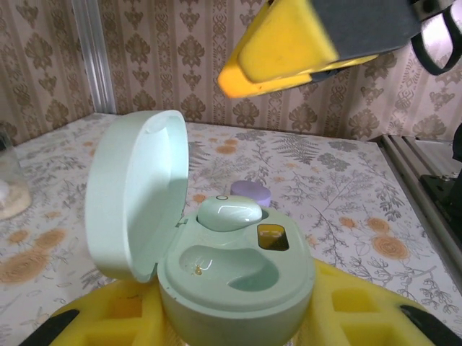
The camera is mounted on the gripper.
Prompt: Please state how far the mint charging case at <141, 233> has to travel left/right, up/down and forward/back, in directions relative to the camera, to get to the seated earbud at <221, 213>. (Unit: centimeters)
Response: Right by 2 centimeters, then up by 0 centimeters, then forward by 2 centimeters.

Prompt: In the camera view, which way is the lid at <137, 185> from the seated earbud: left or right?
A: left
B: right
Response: A: left

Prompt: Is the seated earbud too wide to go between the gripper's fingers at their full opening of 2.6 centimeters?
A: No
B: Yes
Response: A: No

